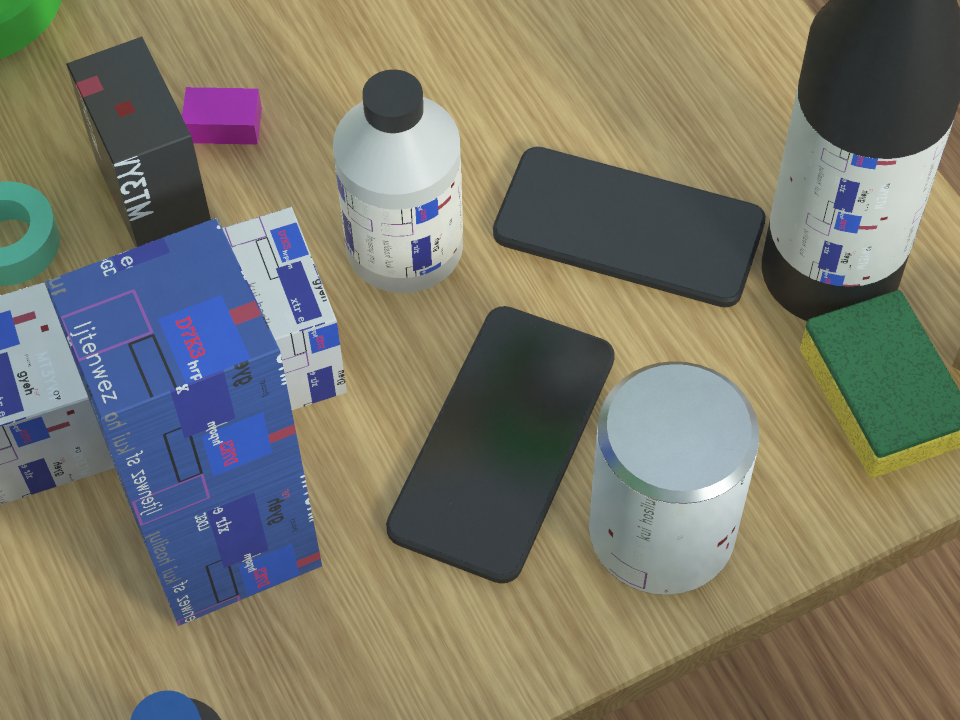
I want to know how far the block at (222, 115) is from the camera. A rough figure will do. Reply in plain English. The block at (222, 115) lies at roughly 108 centimetres from the camera.
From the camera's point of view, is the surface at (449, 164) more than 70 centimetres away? Yes.
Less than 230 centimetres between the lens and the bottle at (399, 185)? Yes.
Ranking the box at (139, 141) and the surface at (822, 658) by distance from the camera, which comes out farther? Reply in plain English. Depth comparison of the box at (139, 141) and the surface at (822, 658): the farther is the surface at (822, 658).
